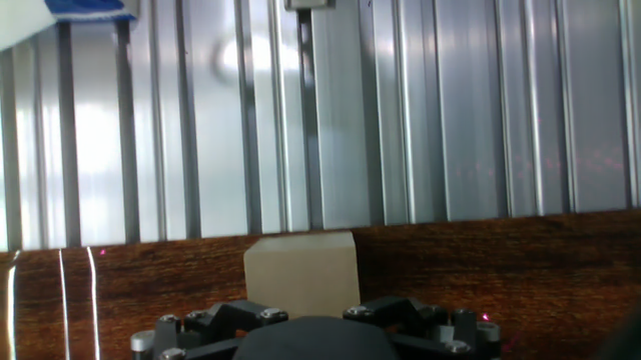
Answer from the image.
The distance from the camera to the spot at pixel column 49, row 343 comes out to 0.294 m.
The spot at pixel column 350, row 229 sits 0.290 m from the camera.
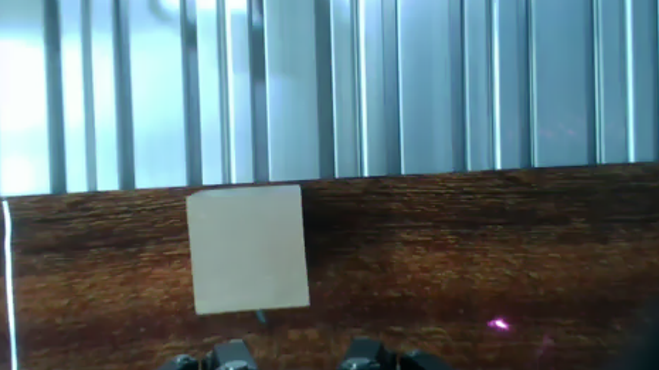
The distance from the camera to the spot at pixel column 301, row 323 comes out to 0.380 m.
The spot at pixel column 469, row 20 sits 0.380 m from the camera.
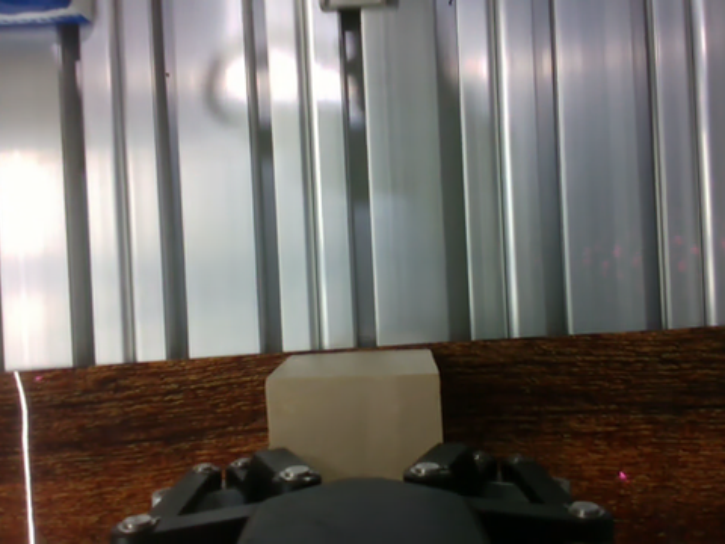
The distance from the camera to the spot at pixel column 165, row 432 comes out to 0.289 m.
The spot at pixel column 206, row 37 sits 0.290 m from the camera.
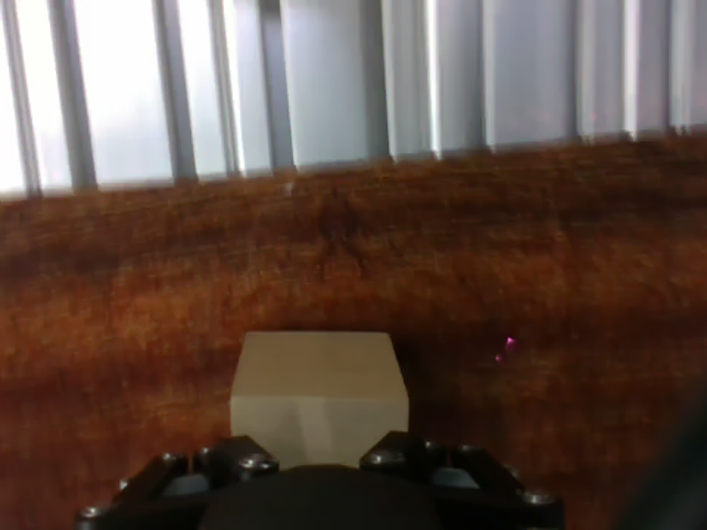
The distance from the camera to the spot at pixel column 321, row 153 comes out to 0.271 m.
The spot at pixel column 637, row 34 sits 0.271 m from the camera.
